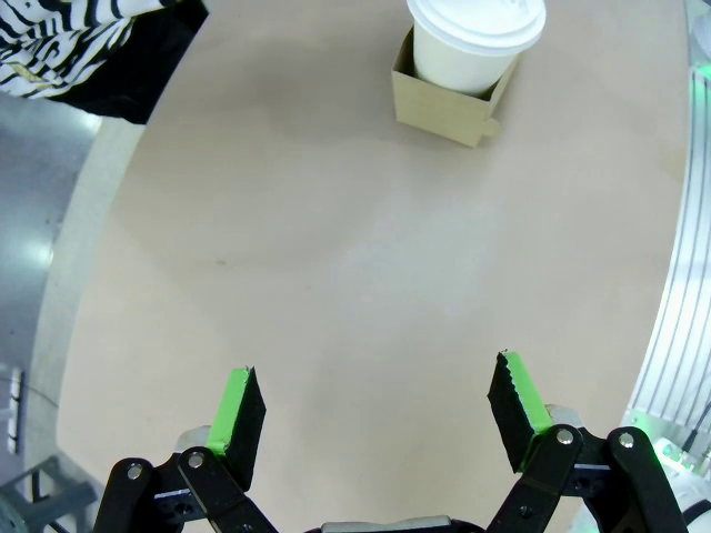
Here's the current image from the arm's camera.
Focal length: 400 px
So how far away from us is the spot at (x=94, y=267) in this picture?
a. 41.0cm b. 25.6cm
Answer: a.
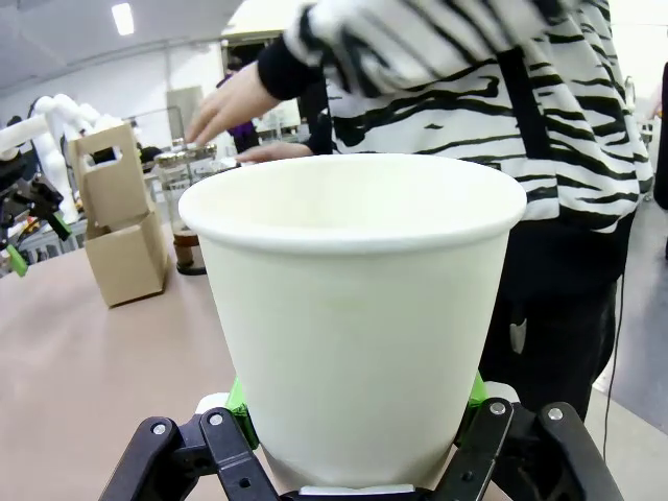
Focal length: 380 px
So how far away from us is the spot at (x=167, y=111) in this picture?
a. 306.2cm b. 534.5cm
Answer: b.
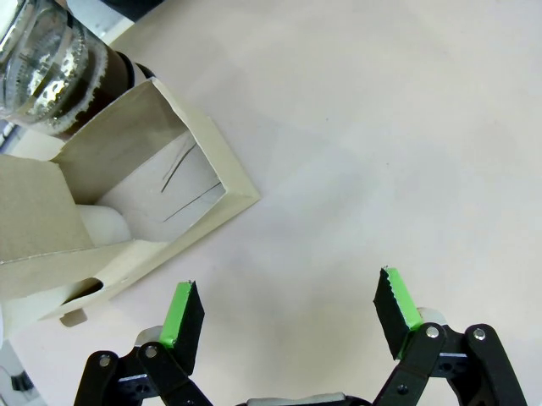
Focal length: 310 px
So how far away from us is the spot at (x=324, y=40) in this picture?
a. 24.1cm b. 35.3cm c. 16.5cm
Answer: a.
